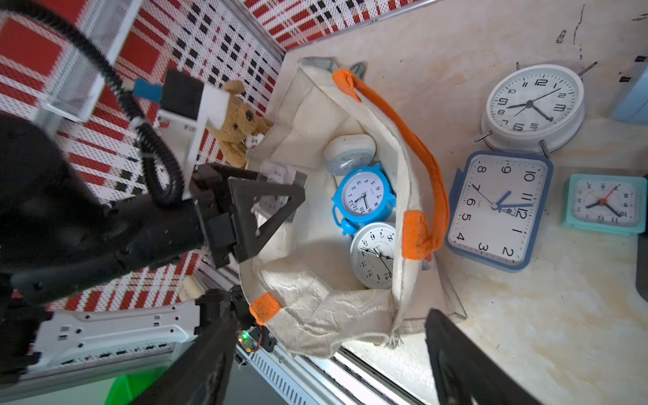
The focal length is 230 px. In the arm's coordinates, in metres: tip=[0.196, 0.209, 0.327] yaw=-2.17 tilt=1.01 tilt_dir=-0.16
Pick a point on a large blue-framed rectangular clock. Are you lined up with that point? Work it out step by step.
Large blue-framed rectangular clock: pixel (498, 210)
Spot straight below the gripper: (401, 319)
Gap right in the picture ≈ 0.093 m
Gap up in the picture ≈ 0.124 m
Picture right, in the arm's axes = (cos(yaw), sin(yaw)) = (cos(-2.17), sin(-2.17)) = (-0.564, -0.826)
Picture up, in the arm's axes = (-sin(yaw), cos(yaw)) = (0.826, -0.564)
Move = gap right × picture right + gap up × picture up = 0.093 × (-0.564, -0.826) + 0.124 × (0.826, -0.564) = (0.050, -0.147) m
Goal = tip + move = (0.196, 0.209) + (0.050, -0.147) = (0.246, 0.062) m
Distance to move = √(0.050² + (-0.147)²) = 0.155 m
Lined up (within 0.02 m)? 0.155 ≥ 0.02, so no
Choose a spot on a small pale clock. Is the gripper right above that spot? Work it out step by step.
Small pale clock: pixel (349, 155)
Spot straight below the gripper: (401, 319)
Gap right in the picture ≈ -0.104 m
Gap up in the picture ≈ 0.248 m
Picture right, in the arm's axes = (cos(yaw), sin(yaw)) = (cos(-2.17), sin(-2.17)) = (-0.564, -0.826)
Picture up, in the arm's axes = (-sin(yaw), cos(yaw)) = (0.826, -0.564)
Move = gap right × picture right + gap up × picture up = -0.104 × (-0.564, -0.826) + 0.248 × (0.826, -0.564) = (0.264, -0.054) m
Goal = tip + move = (0.196, 0.209) + (0.264, -0.054) = (0.460, 0.155) m
Distance to move = √(0.264² + (-0.054)²) = 0.269 m
Lined up (within 0.02 m)? 0.269 ≥ 0.02, so no
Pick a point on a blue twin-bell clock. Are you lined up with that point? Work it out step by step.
Blue twin-bell clock: pixel (364, 197)
Spot straight below the gripper: (401, 319)
Gap right in the picture ≈ -0.102 m
Gap up in the picture ≈ 0.186 m
Picture right, in the arm's axes = (cos(yaw), sin(yaw)) = (cos(-2.17), sin(-2.17)) = (-0.564, -0.826)
Picture up, in the arm's axes = (-sin(yaw), cos(yaw)) = (0.826, -0.564)
Move = gap right × picture right + gap up × picture up = -0.102 × (-0.564, -0.826) + 0.186 × (0.826, -0.564) = (0.211, -0.021) m
Goal = tip + move = (0.196, 0.209) + (0.211, -0.021) = (0.407, 0.188) m
Distance to move = √(0.211² + (-0.021)²) = 0.212 m
Lined up (within 0.02 m)? 0.212 ≥ 0.02, so no
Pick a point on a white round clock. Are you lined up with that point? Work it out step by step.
White round clock: pixel (375, 253)
Spot straight below the gripper: (401, 319)
Gap right in the picture ≈ -0.086 m
Gap up in the picture ≈ 0.084 m
Picture right, in the arm's axes = (cos(yaw), sin(yaw)) = (cos(-2.17), sin(-2.17)) = (-0.564, -0.826)
Picture up, in the arm's axes = (-sin(yaw), cos(yaw)) = (0.826, -0.564)
Move = gap right × picture right + gap up × picture up = -0.086 × (-0.564, -0.826) + 0.084 × (0.826, -0.564) = (0.118, 0.024) m
Goal = tip + move = (0.196, 0.209) + (0.118, 0.024) = (0.314, 0.233) m
Distance to move = √(0.118² + 0.024²) = 0.120 m
Lined up (within 0.02 m)? 0.120 ≥ 0.02, so no
